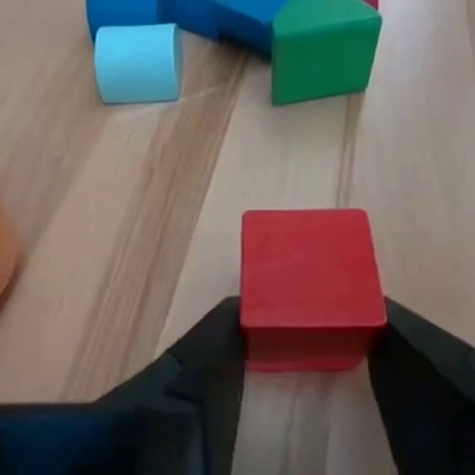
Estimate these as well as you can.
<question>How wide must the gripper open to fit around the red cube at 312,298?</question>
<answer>About 30 mm.</answer>
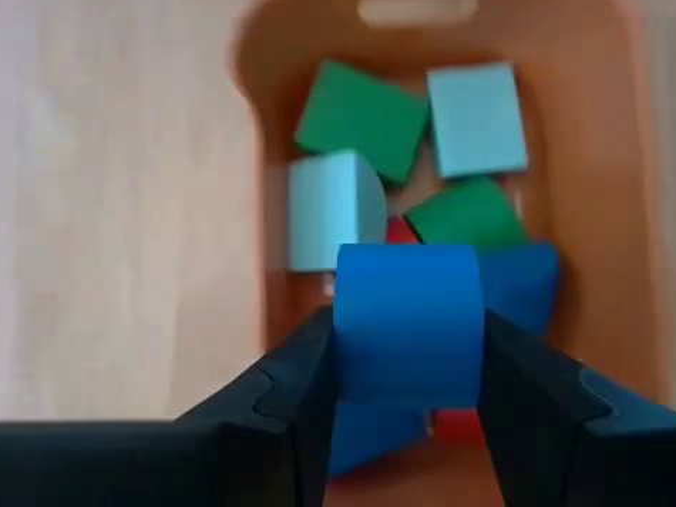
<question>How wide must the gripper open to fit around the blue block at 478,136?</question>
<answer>About 29 mm.</answer>
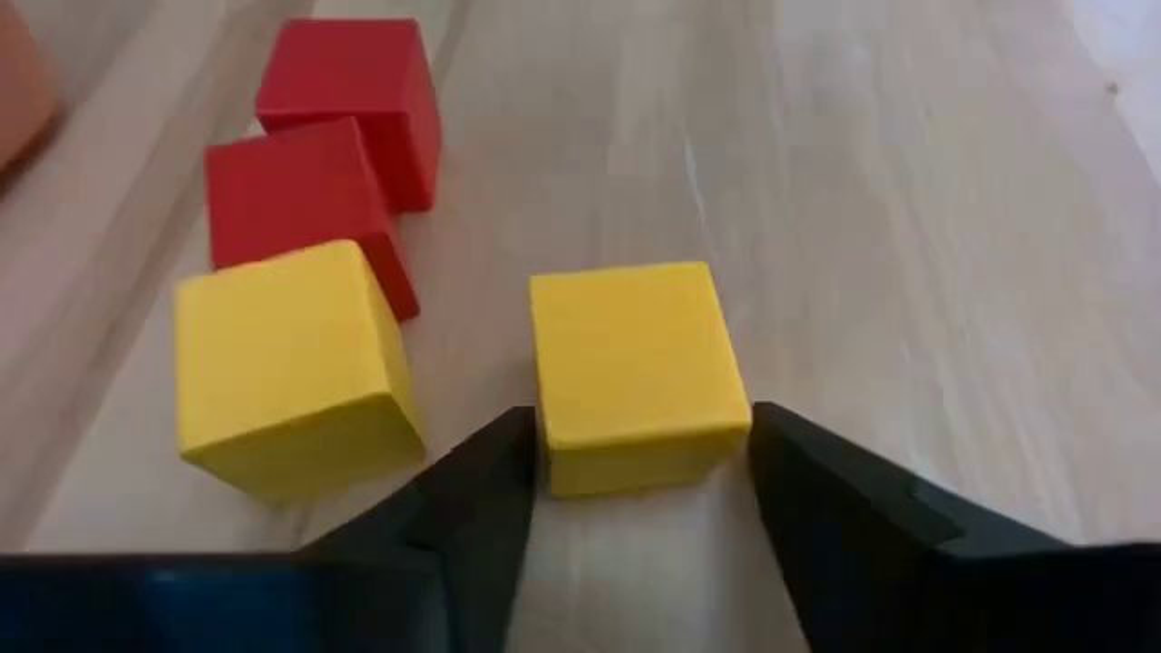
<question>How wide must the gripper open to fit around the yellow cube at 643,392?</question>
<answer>About 30 mm.</answer>
